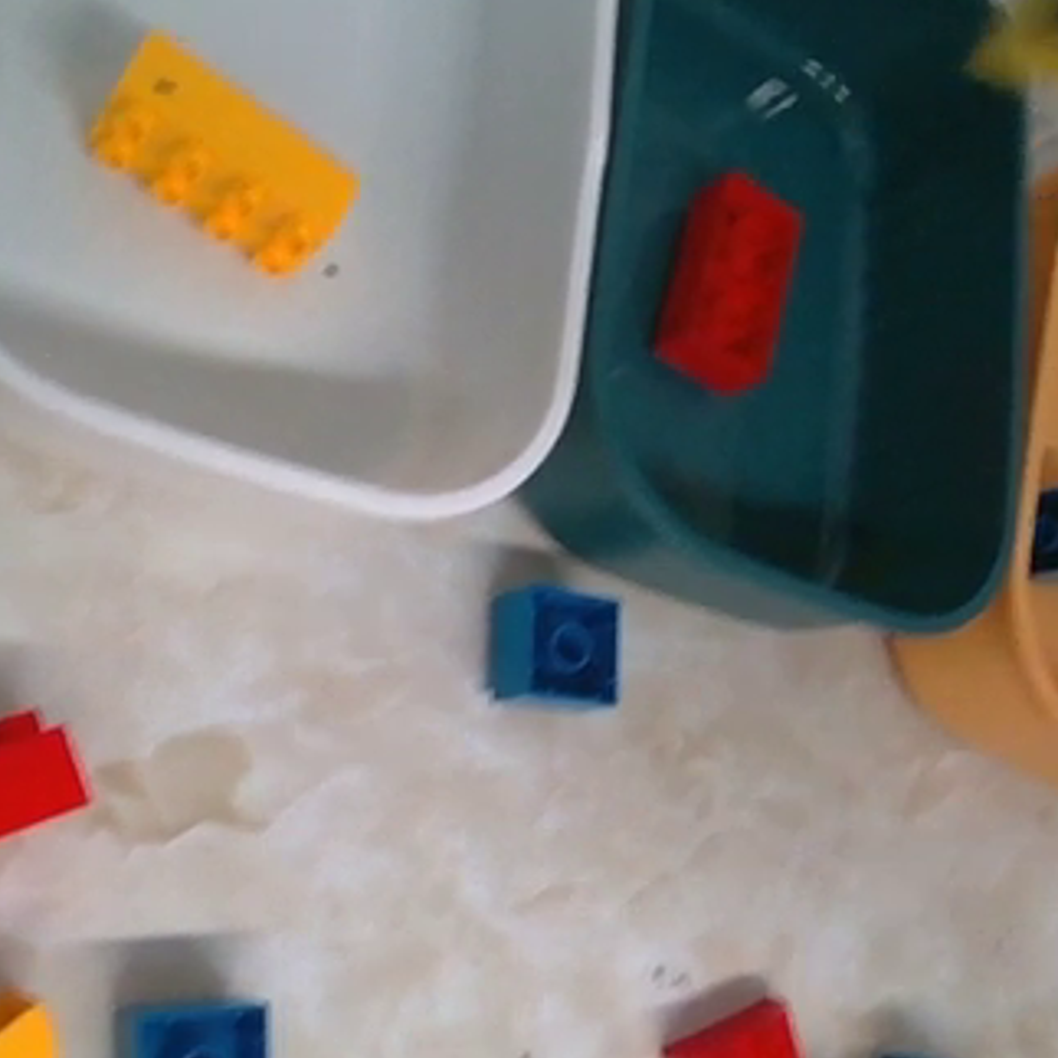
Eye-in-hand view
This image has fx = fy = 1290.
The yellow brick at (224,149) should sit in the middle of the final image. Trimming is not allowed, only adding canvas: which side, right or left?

Left

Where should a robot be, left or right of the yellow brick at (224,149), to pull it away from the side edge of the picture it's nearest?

Right

